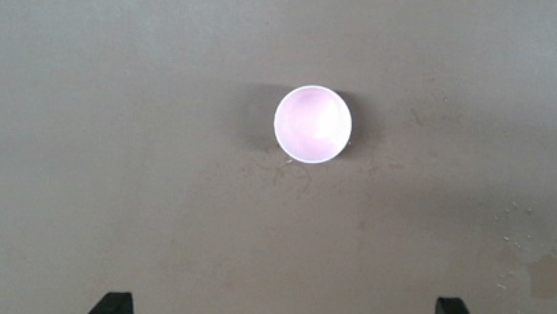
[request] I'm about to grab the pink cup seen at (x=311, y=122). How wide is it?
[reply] Around 83 millimetres, I'd say.
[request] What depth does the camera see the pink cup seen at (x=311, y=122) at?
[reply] I'd say 567 millimetres.
